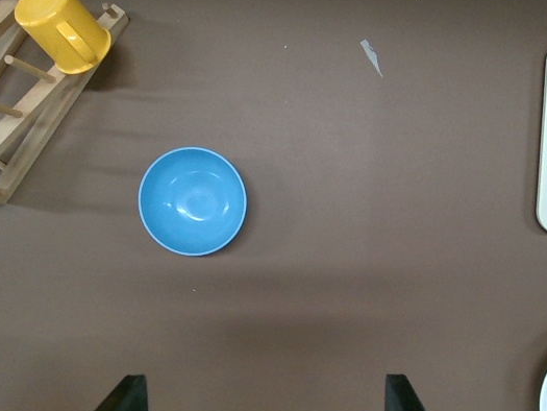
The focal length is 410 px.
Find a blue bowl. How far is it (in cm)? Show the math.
Position in the image: (193, 200)
Opposite edges: (192, 147), (192, 256)
Apparent size = 256 - 147 = 109 px
Actual size: about 13.6 cm
Depth = focal length * actual size / apparent size = 410 * 13.6 / 109 = 51.2 cm
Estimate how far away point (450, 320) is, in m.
0.567
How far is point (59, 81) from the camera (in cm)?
48.8
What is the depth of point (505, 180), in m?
0.551
